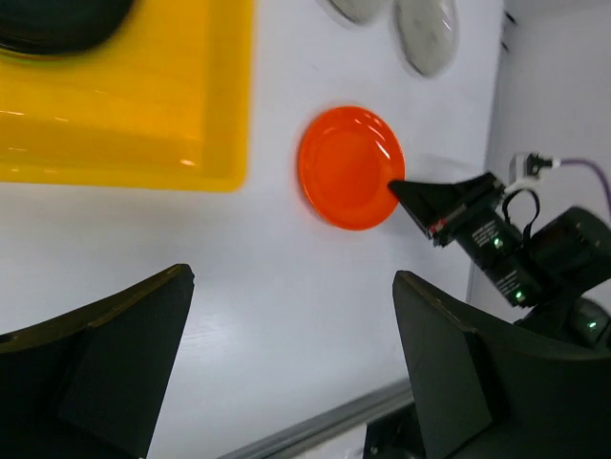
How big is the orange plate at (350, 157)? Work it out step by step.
Physical size ≈ 15.1 cm
Edge pixels: (351, 107), (351, 229)
Apparent size = 229 − 107 = 122 px
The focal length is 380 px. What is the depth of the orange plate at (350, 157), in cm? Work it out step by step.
Depth = focal length × physical size ÷ apparent size = 380 × 15.1 ÷ 122 = 47.0 cm
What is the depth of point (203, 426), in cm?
40.1
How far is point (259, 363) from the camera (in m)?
0.438
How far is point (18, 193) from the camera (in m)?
0.270
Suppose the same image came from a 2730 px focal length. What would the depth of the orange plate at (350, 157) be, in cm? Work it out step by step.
Depth = focal length × physical size ÷ apparent size = 2730 × 15.1 ÷ 122 = 337.9 cm
